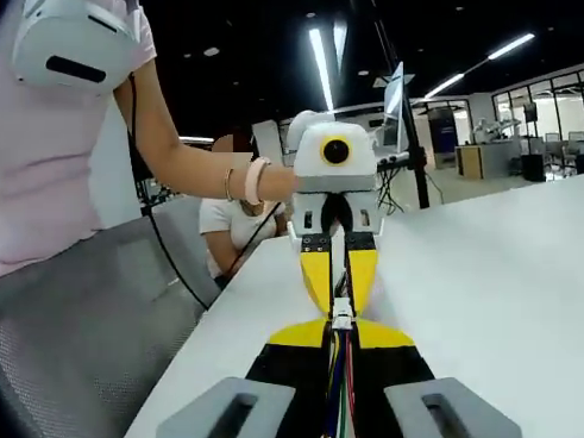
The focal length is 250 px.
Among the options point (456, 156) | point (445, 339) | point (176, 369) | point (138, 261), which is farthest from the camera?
point (456, 156)

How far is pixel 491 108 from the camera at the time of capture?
4308 millimetres

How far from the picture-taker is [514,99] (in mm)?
3708

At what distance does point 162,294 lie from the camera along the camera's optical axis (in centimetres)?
32.8

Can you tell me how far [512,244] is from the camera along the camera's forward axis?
10.92 inches

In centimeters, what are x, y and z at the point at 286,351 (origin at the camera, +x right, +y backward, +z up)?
(-0.4, -8.3, -4.8)

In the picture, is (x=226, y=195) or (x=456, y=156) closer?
(x=226, y=195)

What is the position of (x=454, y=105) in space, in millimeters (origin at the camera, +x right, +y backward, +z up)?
(3693, -4512, 2687)

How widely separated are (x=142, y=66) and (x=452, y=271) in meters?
0.563

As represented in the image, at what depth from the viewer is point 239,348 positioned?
254mm

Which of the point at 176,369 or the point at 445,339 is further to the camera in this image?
the point at 176,369

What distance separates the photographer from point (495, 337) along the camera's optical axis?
0.490 ft

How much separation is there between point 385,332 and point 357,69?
5.101 metres

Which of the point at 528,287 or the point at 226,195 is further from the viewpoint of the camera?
the point at 226,195

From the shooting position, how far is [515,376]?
0.334 feet

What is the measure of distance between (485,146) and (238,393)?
527.0 centimetres

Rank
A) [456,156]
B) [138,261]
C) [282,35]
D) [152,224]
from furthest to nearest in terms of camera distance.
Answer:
[456,156]
[282,35]
[152,224]
[138,261]

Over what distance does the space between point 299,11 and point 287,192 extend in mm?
2740

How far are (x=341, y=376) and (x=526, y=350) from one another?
173 mm

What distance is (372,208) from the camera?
21.1 cm

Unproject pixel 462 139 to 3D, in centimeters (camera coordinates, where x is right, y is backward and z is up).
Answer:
(387.3, -464.1, 185.7)

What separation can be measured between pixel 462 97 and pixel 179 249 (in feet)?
21.110

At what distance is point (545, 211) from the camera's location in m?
0.326
